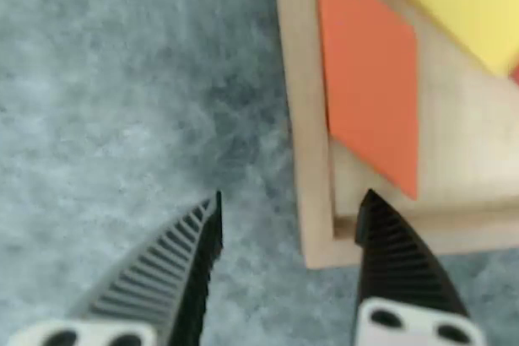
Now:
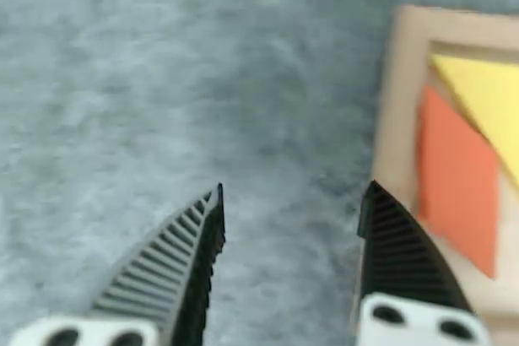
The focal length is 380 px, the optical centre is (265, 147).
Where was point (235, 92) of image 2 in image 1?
[85, 4]
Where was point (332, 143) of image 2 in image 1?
[223, 43]
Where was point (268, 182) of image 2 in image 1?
[161, 109]
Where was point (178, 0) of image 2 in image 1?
out of view
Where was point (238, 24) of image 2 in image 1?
out of view
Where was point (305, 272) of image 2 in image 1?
[235, 202]
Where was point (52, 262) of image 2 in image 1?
out of view
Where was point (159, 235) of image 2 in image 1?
on the gripper
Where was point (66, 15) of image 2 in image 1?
out of view
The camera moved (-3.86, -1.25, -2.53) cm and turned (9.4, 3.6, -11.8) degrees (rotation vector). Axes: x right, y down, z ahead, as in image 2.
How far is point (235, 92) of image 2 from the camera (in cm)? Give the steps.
Match in image 1: (85, 4)
Lens distortion: small
Corrected for the turn = (85, 4) rotated by (-9.4, -3.6, 11.8) degrees = (92, 34)
Shift in x = 92 - 235 = -143 px
Pixels from centre = 92 - 265 = -173 px
Depth = (focal length · move right - pixels from centre · move ahead) / shift = (380 · (-3.86) - (-173) · (-2.53)) / (-143) = (-1466.8 - 437.69) / (-143) = -1904.49 / (-143) = 13.3 cm
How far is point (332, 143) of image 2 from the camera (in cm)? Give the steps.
Match in image 1: (223, 43)
Lens distortion: small
Corrected for the turn = (223, 43) rotated by (-9.4, -3.6, 11.8) degrees = (216, 98)
Shift in x = 216 - 332 = -116 px
Pixels from centre = 216 - 265 = -49 px
Depth = (focal length · move right - pixels from centre · move ahead) / shift = (380 · (-3.86) - (-49) · (-2.53)) / (-116) = (-1466.8 - 123.97) / (-116) = -1590.77 / (-116) = 13.7 cm
